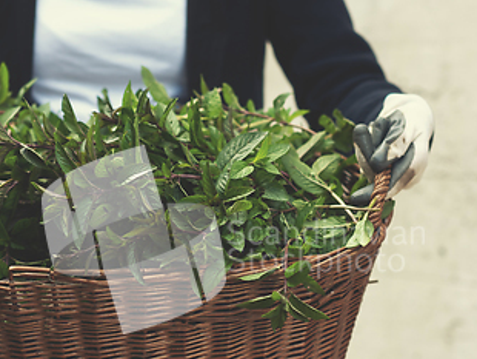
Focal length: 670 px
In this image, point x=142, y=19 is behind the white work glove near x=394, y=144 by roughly twenty-one centimetres.
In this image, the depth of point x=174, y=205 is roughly fifty-six centimetres.
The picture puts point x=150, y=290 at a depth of fifty-five centimetres.
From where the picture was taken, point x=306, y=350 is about sixty-four centimetres away.
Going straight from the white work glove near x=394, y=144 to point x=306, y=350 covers twenty-one centimetres.
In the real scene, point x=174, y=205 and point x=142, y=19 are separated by thirty-six centimetres, point to point.
